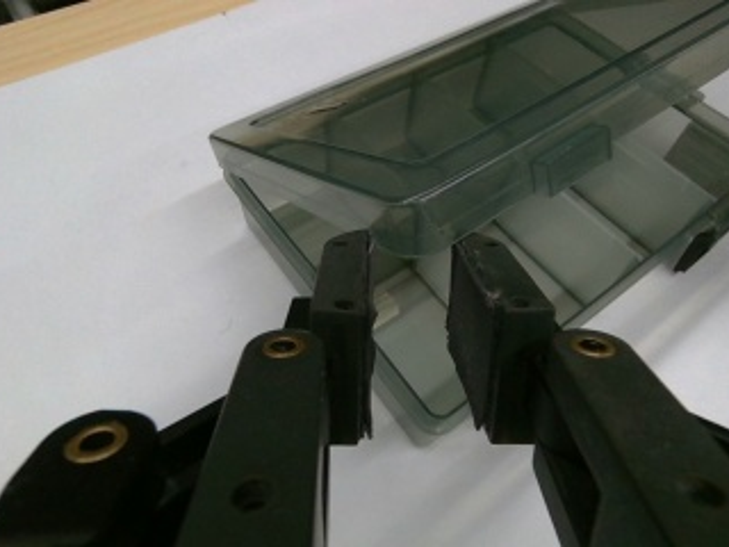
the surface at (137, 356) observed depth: 19.0 cm
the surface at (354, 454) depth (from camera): 17.2 cm
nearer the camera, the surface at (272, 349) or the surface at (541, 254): the surface at (272, 349)
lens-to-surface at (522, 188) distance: 11.8 cm
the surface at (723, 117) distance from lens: 21.5 cm
